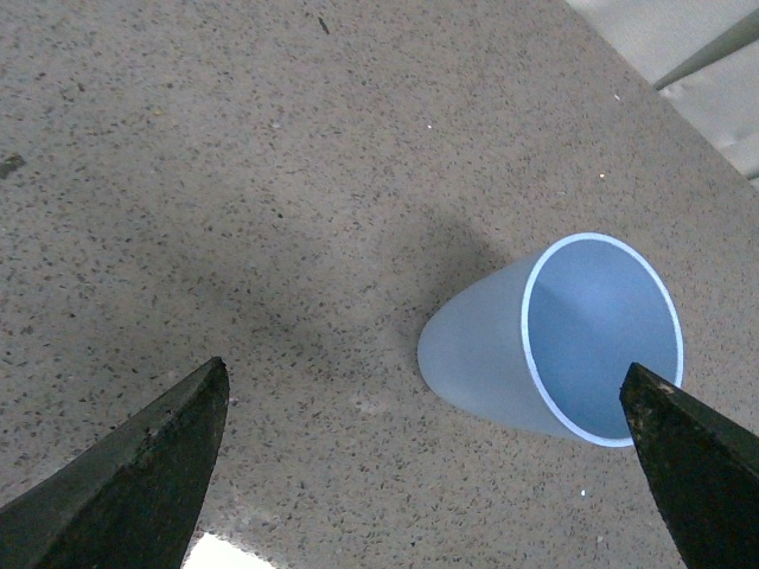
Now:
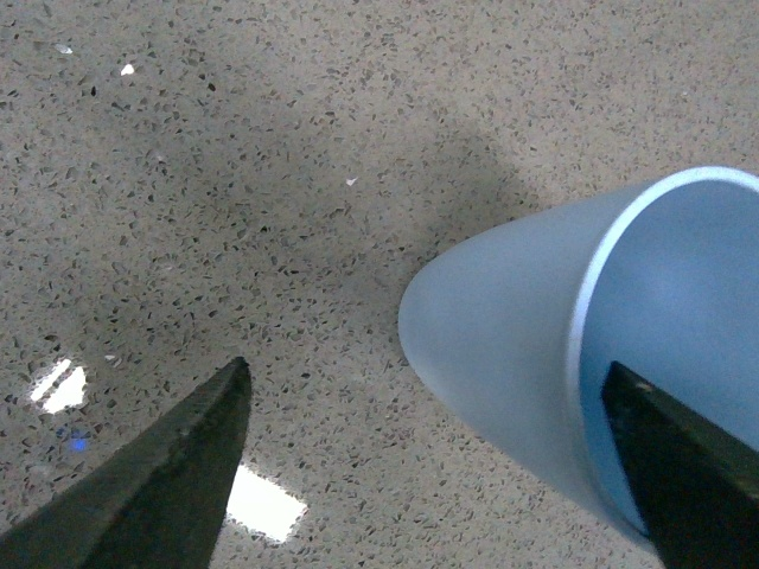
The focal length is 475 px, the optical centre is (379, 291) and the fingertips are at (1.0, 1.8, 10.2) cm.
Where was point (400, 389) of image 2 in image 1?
[425, 408]
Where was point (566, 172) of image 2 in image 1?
[523, 242]
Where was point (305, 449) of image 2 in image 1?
[363, 457]
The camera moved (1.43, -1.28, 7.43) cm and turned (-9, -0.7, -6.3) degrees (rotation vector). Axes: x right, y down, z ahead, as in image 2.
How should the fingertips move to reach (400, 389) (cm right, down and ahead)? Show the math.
Match in image 1: (425, 408)
Lens distortion: small
With the camera's turn undone = (425, 408) rotated by (9, 0.7, 6.3) degrees = (421, 336)
Parallax in y = 336 - 389 = -53 px
Pixels from centre = 336 - 291 = 45 px
Depth = (focal length * move down - pixels from centre * move ahead) / parallax = (475 * (-1.28) - 45 * 7.43) / (-53) = (-608 - 334.35) / (-53) = -942.35 / (-53) = 17.8 cm
Right of the camera = (x - centre x) * depth / focal length = (400 - 379) * 17.8 / 475 = 0.8 cm
Down from the camera = (y - centre y) * depth / focal length = (389 - 291) * 17.8 / 475 = 3.7 cm
Offset = (right, down, depth) - fingertips = (0.8, 3.7, 17.8) - (1.0, 1.8, 10.2) = (-0.2, 1.9, 7.6) cm
Between the fingers? no
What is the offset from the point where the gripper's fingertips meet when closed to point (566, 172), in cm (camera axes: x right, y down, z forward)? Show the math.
Match in image 1: (523, 242)
Lens distortion: small
With the camera's turn undone = (523, 242) rotated by (9, 0.7, 6.3) degrees = (542, 182)
Parallax in x = 542 - 566 = -24 px
Pixels from centre = 542 - 379 = 163 px
Depth = (focal length * move right - pixels from centre * move ahead) / parallax = (475 * 1.43 - 163 * 7.43) / (-24) = (679.25 - 1211.09) / (-24) = -531.84 / (-24) = 22.2 cm
Right of the camera = (x - centre x) * depth / focal length = (566 - 379) * 22.2 / 475 = 8.7 cm
Down from the camera = (y - centre y) * depth / focal length = (172 - 291) * 22.2 / 475 = -5.6 cm
Offset = (right, down, depth) - fingertips = (8.7, -5.6, 22.2) - (1.0, 1.8, 10.2) = (7.7, -7.4, 12.0) cm
Between the fingers? no
